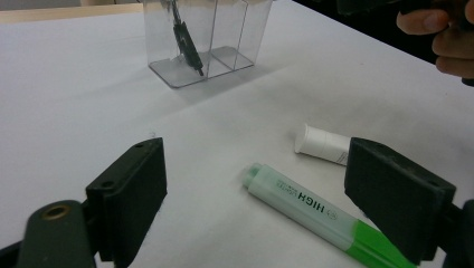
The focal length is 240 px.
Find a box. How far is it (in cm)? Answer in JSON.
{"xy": [212, 38], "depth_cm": 24.3}
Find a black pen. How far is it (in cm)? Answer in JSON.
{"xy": [187, 39], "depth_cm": 22.5}
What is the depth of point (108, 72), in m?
0.255
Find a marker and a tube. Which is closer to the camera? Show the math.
Marker: at (312, 210), depth ≈ 16.3 cm
Tube: at (326, 145), depth ≈ 20.3 cm
Compare the depths: 16.3 < 20.3
Answer: marker
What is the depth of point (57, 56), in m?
0.259
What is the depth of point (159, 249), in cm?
14.0
